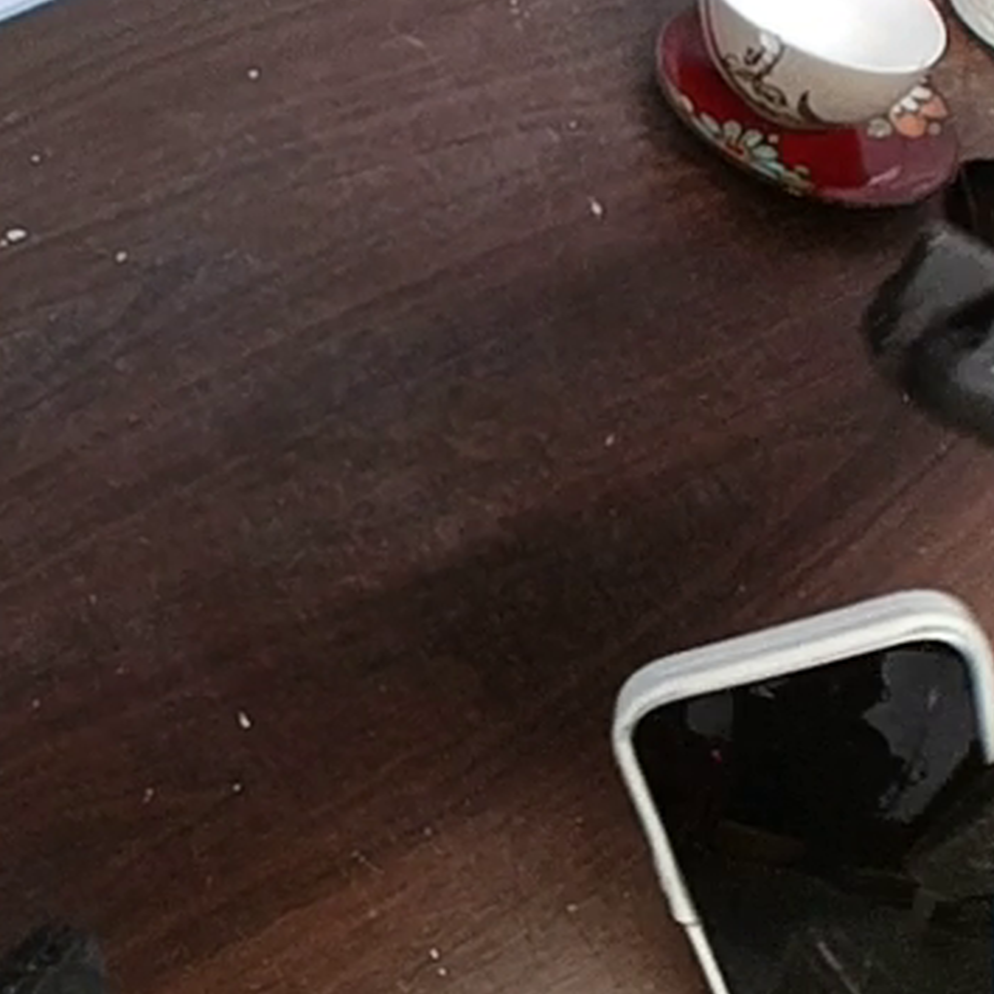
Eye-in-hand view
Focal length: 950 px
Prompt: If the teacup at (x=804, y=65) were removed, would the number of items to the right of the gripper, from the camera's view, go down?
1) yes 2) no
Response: 1

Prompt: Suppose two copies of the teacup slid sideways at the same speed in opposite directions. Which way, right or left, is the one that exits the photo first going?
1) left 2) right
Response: 2

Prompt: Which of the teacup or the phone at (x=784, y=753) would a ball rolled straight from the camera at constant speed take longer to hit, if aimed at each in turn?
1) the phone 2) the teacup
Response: 2

